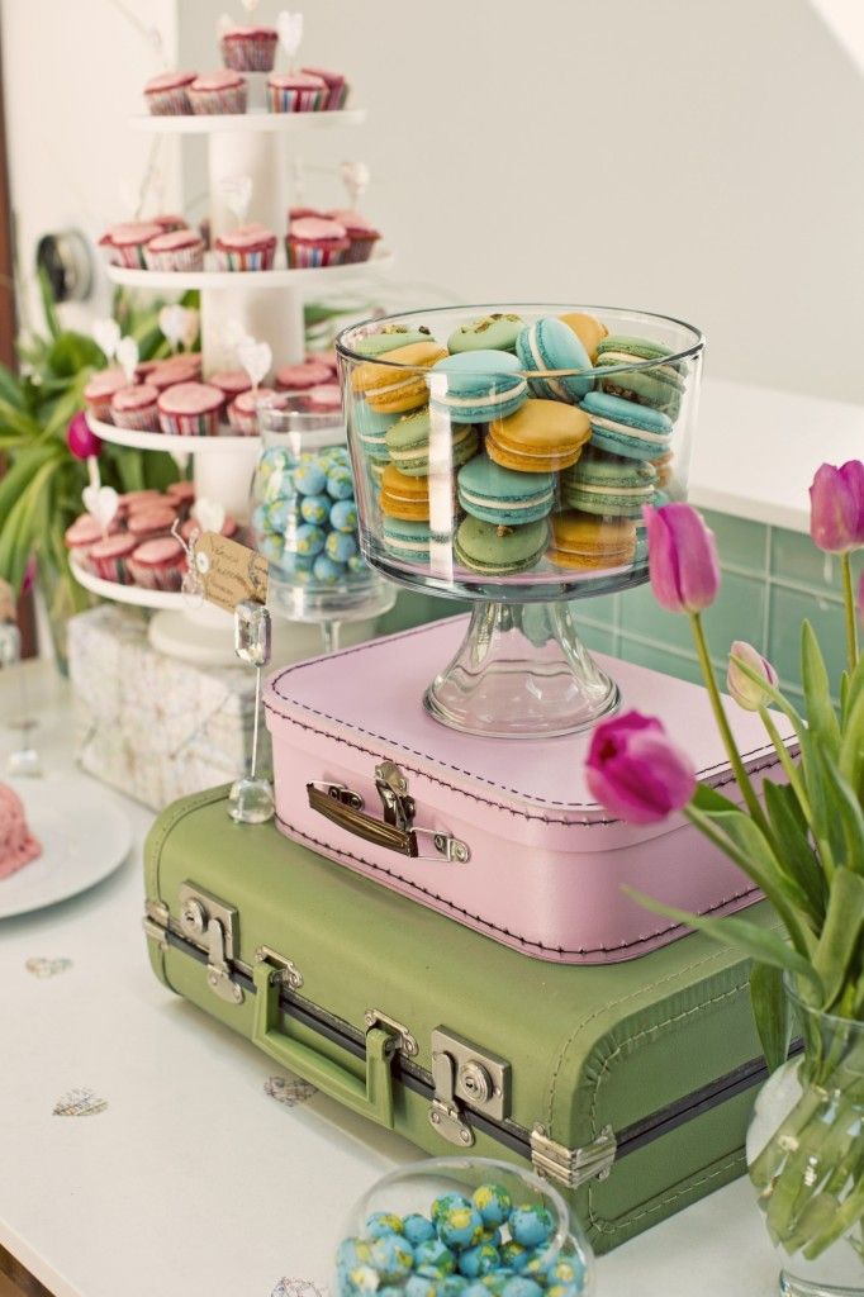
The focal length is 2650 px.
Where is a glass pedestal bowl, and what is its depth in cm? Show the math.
Pixel: (520, 483)
Edge pixels: (511, 736), (523, 308)
Apparent span = sqrt((523 - 511)^2 + (736 - 308)^2) = 428 px
Actual span ≈ 26.3 cm
Depth = focal length * actual span / apparent span = 2650 * 26.3 / 428 = 162.8 cm
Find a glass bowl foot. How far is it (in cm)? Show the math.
Pixel: (522, 674)
Edge pixels: (433, 680), (604, 674)
Apparent span = sqrt((604 - 433)^2 + (680 - 674)^2) = 171 px
Actual span ≈ 11.2 cm
Depth = focal length * actual span / apparent span = 2650 * 11.2 / 171 = 173.6 cm
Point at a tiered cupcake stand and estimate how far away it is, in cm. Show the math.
Pixel: (228, 323)
Edge pixels: (171, 650), (270, 115)
Apparent span = sqrt((270 - 171)^2 + (650 - 115)^2) = 544 px
Actual span ≈ 43.1 cm
Depth = focal length * actual span / apparent span = 2650 * 43.1 / 544 = 210.0 cm
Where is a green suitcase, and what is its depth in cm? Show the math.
Pixel: (461, 1022)
Edge pixels: (150, 887), (741, 1136)
Apparent span = sqrt((741 - 150)^2 + (1136 - 887)^2) = 641 px
Actual span ≈ 39.3 cm
Depth = focal length * actual span / apparent span = 2650 * 39.3 / 641 = 162.5 cm
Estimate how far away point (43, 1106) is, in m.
1.728
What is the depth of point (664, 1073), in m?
1.576
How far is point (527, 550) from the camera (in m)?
1.618
